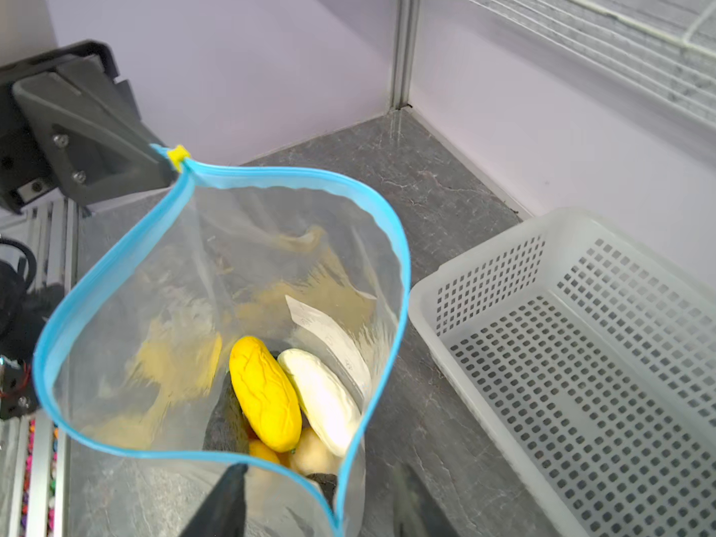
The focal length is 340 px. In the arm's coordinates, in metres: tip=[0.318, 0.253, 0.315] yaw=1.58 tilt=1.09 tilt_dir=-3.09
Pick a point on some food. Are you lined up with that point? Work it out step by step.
Food: pixel (265, 401)
Where the gripper would land if lowered straight down: (341, 532)
Offset right in the picture ~ -0.061 m
Offset up in the picture ~ 0.091 m
Picture right, in the arm's axes = (cos(yaw), sin(yaw)) = (cos(1.58), sin(1.58)) = (-0.009, 1.000)
Picture up, in the arm's axes = (-sin(yaw), cos(yaw)) = (-1.000, -0.009)
Move = offset right * picture right + offset up * picture up = -0.061 * (-0.009, 1.000) + 0.091 * (-1.000, -0.009) = (-0.090, -0.062) m
New position = tip + move = (0.318, 0.253) + (-0.090, -0.062) = (0.228, 0.191) m
Length of the move = sqrt((-0.090)**2 + (-0.062)**2) = 0.109 m
Lined up (within 0.02 m)? 0.109 >= 0.02, so no
